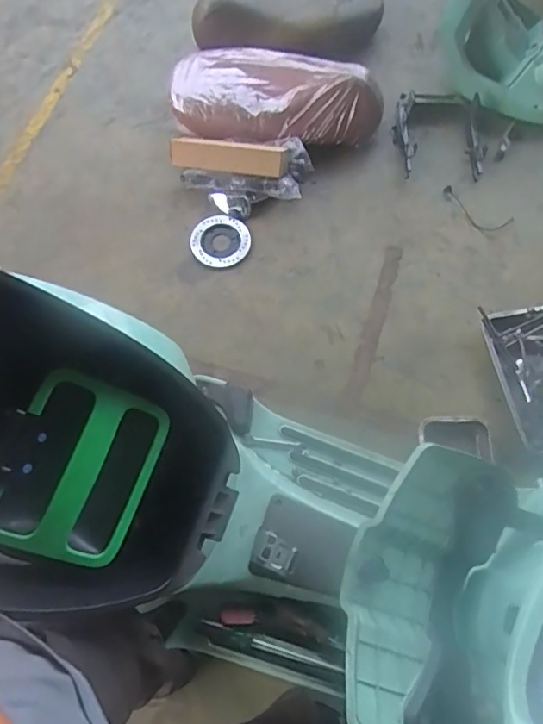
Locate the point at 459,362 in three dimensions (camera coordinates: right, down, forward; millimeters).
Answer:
(506, 1, 1398)

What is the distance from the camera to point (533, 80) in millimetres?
1605

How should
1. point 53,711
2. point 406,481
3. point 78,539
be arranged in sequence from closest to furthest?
point 53,711 < point 78,539 < point 406,481

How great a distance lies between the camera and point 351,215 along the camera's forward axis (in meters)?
1.521

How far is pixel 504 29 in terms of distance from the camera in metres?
1.603

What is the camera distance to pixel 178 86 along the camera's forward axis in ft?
5.183

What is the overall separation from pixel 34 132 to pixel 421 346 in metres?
1.400

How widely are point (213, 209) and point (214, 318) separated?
1.125 ft

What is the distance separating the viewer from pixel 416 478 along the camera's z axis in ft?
2.233

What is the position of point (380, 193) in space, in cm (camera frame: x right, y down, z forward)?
(32.4, -50.1, 154.6)

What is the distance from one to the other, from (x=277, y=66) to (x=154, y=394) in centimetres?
135.8

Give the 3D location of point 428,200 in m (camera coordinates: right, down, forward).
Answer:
(0.472, -0.485, 1.560)

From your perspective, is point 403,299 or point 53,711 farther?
point 403,299

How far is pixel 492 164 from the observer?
159.2 centimetres

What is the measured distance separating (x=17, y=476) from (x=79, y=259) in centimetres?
120.6

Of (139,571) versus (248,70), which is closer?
(139,571)

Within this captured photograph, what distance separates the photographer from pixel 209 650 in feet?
2.811

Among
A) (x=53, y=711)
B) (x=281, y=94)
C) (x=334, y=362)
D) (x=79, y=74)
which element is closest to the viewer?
(x=53, y=711)

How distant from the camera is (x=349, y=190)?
1.536 metres

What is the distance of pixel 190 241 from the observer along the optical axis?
150.5 cm

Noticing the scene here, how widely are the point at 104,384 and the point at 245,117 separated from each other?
3.975ft

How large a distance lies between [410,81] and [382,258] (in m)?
0.608

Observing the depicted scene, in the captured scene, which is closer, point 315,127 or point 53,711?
point 53,711
